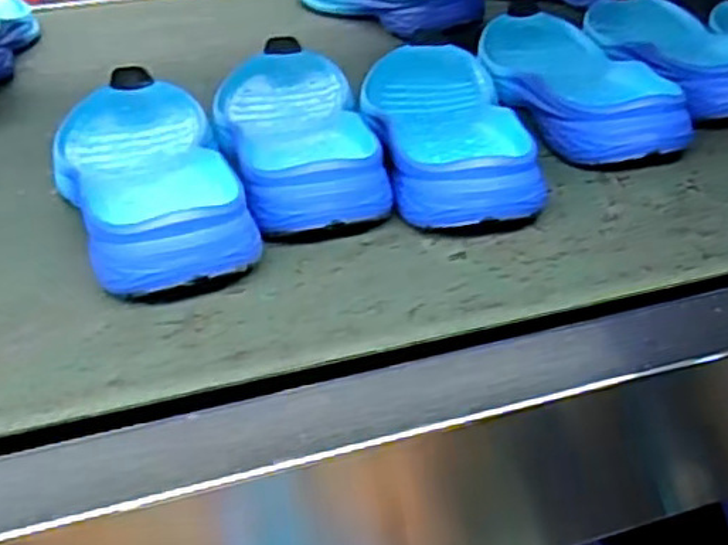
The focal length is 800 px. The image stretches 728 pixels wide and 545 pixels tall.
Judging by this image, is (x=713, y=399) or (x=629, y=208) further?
(x=713, y=399)

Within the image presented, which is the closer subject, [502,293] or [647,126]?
[502,293]

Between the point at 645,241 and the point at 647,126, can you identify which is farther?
the point at 647,126

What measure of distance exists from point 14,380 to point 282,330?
0.376ft

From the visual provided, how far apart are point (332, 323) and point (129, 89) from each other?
0.299m

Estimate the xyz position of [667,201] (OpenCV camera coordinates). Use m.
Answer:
(0.172, -0.040, 0.440)

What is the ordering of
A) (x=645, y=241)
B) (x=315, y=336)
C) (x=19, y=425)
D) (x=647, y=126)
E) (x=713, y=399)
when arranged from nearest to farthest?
(x=19, y=425), (x=315, y=336), (x=645, y=241), (x=647, y=126), (x=713, y=399)

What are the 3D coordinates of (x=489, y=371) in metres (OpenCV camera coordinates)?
(0.052, 0.040, 0.321)

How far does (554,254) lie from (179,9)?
1.961ft

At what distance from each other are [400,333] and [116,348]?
4.97 inches

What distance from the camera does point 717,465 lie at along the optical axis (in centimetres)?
76.7

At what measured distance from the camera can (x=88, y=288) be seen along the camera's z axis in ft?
1.341

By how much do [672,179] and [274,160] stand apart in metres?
0.236

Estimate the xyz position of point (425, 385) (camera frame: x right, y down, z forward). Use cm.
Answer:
(2.6, 4.5, 32.0)

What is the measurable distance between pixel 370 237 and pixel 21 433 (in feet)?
0.637

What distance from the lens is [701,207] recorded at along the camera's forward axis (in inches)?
16.99

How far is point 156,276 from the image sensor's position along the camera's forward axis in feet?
1.224

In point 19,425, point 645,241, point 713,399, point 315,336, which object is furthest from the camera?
point 713,399

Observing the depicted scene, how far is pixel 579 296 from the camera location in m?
0.368

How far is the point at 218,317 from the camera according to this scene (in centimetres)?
37.6

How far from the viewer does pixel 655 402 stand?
690 millimetres

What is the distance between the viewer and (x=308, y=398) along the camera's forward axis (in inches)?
12.54

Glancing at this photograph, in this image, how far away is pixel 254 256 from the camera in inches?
15.50
